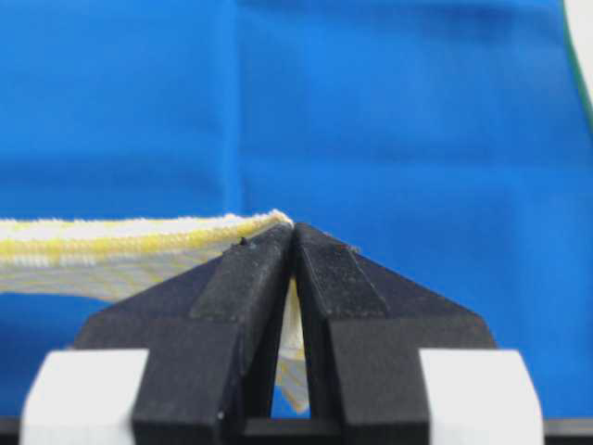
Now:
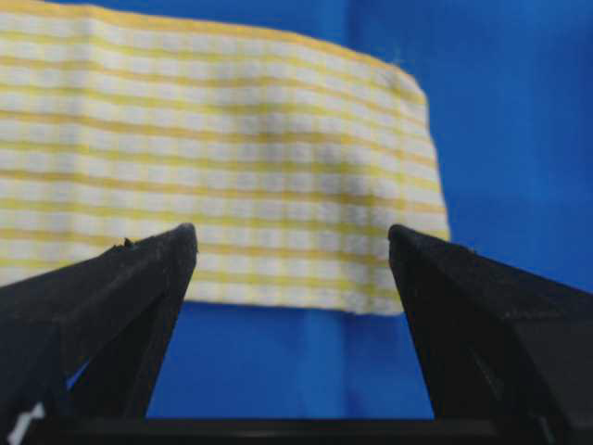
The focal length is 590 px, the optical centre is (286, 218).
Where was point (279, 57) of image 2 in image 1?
hidden
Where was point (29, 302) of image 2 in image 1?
on the gripper
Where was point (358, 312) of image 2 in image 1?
out of view
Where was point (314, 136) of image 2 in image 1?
hidden
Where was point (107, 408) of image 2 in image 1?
on the gripper
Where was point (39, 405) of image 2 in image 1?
on the gripper
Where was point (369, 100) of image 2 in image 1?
hidden
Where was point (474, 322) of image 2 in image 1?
on the gripper
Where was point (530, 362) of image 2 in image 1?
on the gripper
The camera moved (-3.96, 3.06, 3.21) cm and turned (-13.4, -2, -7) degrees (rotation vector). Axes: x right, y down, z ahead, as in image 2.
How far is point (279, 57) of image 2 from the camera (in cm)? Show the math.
Same point in image 1: hidden, so can't triangulate
Depth by eye ≈ 27.1 cm
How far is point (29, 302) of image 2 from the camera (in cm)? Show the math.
Same point in image 1: it moves with the camera, so can't triangulate
Depth by eye ≈ 10.0 cm
